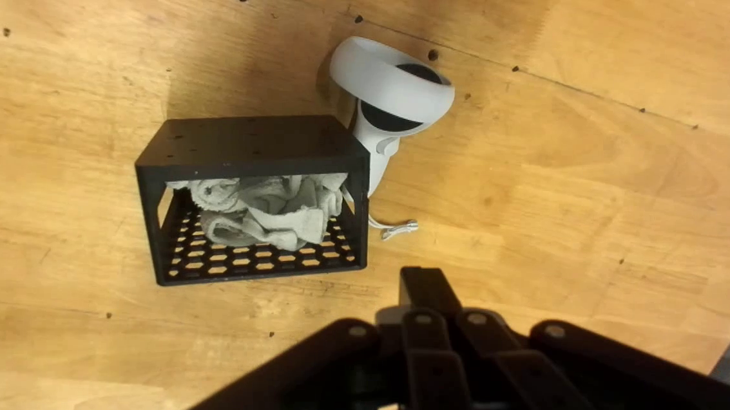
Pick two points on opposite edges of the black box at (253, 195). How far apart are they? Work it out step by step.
Actual size ≈ 13.0 cm
Edges: (141, 204), (368, 186)
Size in the image = √((368 - 141)² + (204 - 186)²) = 228 px
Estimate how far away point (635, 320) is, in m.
0.571
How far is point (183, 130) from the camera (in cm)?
33.7
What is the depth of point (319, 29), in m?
0.369
